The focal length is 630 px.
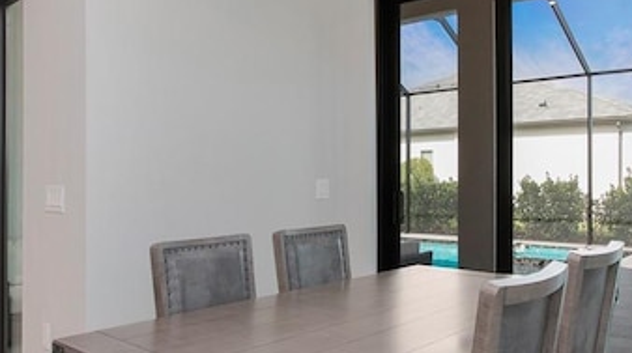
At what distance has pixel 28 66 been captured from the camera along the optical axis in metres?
3.16

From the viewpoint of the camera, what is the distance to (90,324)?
2.76 metres

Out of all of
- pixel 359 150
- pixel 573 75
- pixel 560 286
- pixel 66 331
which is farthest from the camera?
pixel 359 150

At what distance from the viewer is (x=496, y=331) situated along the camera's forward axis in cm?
122

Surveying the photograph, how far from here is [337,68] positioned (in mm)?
4041

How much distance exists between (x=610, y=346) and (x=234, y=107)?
2.39m

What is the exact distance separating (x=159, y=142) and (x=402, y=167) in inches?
65.8

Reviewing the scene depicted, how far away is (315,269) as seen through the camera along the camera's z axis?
2668 mm

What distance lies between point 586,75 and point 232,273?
2213mm

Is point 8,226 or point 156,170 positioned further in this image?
point 8,226

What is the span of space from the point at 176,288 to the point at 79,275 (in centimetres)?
90

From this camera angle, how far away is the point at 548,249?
345 cm

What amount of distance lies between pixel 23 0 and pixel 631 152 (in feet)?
10.4

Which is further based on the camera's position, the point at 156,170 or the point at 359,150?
the point at 359,150

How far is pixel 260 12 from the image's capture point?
355 centimetres

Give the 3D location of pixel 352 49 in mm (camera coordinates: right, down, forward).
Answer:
(235, -813, 4009)

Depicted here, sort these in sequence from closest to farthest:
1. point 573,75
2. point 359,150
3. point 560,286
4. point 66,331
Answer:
point 560,286
point 66,331
point 573,75
point 359,150

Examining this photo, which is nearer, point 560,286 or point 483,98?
point 560,286

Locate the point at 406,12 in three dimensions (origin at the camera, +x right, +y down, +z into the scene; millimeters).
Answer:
(585, -1058, 4026)

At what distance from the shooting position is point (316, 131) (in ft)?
12.8

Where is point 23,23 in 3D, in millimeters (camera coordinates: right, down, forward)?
(-1529, -802, 3316)

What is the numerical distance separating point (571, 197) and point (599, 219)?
0.19m

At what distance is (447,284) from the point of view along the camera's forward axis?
2.50m
